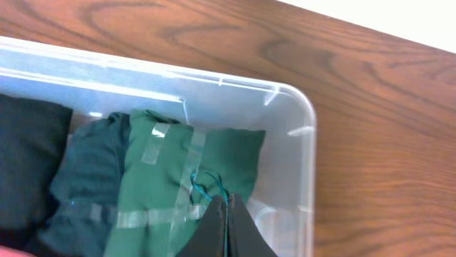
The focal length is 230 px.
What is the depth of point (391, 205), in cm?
31.6
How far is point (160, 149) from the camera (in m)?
0.206
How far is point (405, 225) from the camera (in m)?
0.313
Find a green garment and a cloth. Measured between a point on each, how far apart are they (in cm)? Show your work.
Green garment: pixel (151, 180), depth ≈ 20.3 cm
Cloth: pixel (35, 120), depth ≈ 22.1 cm
Offset in the image plane ≈ 13.0 cm
Depth offset = 22.1 - 20.3 = 1.8 cm
Straight-line distance = √(offset in the image plane² + depth offset²) = √(13.0² + 1.8²) = 13.1 cm
